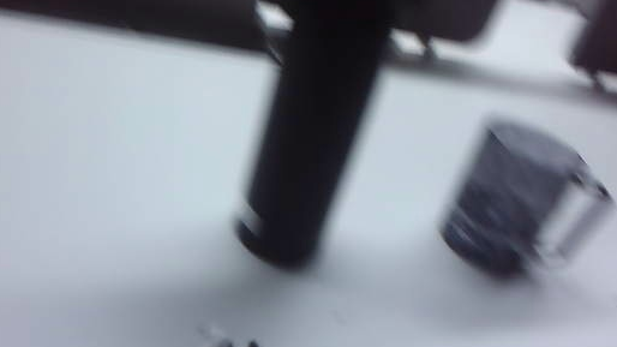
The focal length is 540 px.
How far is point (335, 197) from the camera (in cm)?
35.8
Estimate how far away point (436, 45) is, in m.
0.99
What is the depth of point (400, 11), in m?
0.29
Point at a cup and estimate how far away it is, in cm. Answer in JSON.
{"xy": [509, 197], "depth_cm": 39.9}
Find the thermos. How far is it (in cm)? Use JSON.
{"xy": [317, 114], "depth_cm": 31.5}
